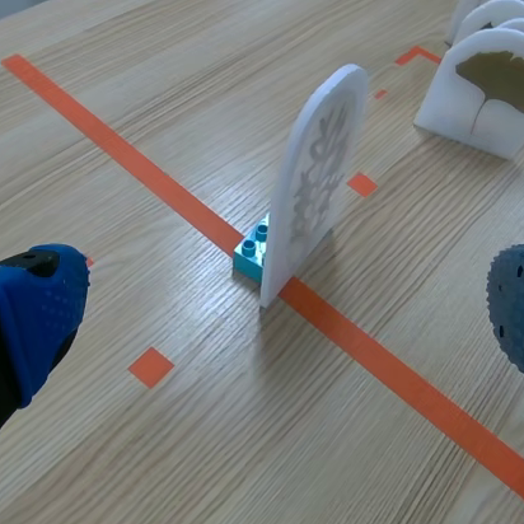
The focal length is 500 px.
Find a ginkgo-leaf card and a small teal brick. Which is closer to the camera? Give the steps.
Ginkgo-leaf card: at (494, 76), depth ≈ 39.0 cm
Small teal brick: at (252, 253), depth ≈ 33.5 cm
Compare the depths: 33.5 < 39.0
Closer: small teal brick
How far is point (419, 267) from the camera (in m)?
0.359
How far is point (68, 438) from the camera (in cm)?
27.9
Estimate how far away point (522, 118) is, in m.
0.401
